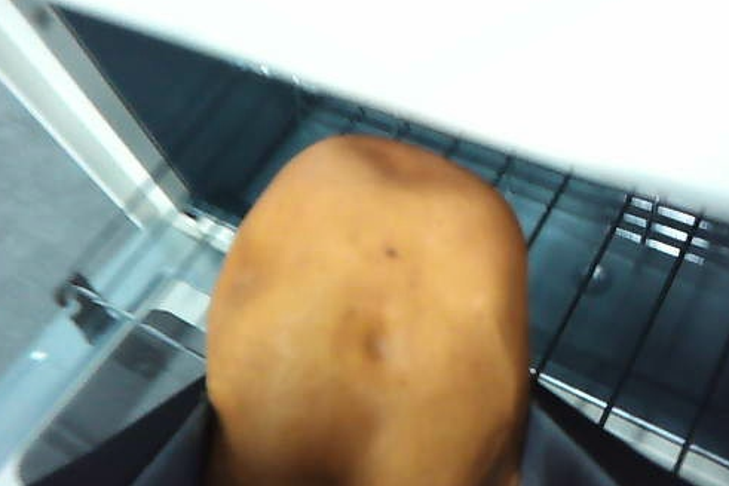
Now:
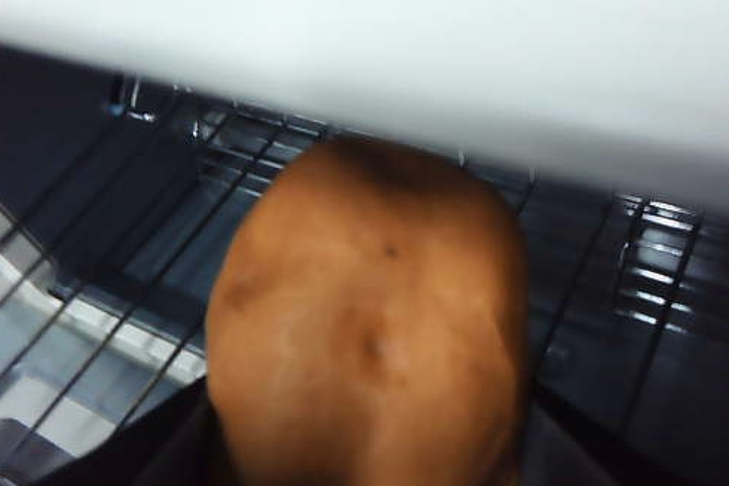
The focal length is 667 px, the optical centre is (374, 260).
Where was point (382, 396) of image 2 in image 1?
moved
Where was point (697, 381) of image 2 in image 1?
[705, 299]
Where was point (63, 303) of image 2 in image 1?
[200, 224]
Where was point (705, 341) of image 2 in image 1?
[715, 268]
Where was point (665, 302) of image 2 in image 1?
[687, 237]
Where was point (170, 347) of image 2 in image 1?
hidden
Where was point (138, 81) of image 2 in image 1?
hidden
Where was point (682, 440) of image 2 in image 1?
[689, 344]
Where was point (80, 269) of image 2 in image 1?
[210, 196]
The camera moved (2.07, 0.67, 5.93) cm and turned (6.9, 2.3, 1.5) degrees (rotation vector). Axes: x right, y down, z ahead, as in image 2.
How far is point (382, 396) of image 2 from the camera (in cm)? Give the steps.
Match in image 1: it moved, so can't triangulate
Estimated depth ≈ 9.7 cm
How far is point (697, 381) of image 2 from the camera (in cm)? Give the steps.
Match in image 1: (705, 299)
Lens distortion: small
With the camera's turn undone = (705, 299) rotated by (-6.9, -2.3, -1.5) degrees = (678, 371)
Parallax in x = 678 − 697 = -19 px
Pixels from centre = 678 − 374 = 304 px
Depth = (focal length × move right − pixels from centre × move ahead) ÷ parallax = (667 × 2.07 − 304 × 5.93) ÷ (-19) = (1380.69 − 1802.72) ÷ (-19) = -422.03 ÷ (-19) = 22.2 cm
